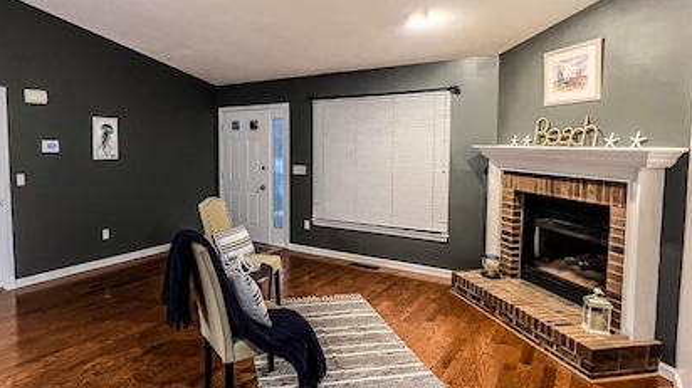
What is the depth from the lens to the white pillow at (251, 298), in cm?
231.0
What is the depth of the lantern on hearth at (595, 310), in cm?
287.8
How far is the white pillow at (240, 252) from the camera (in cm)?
250.9
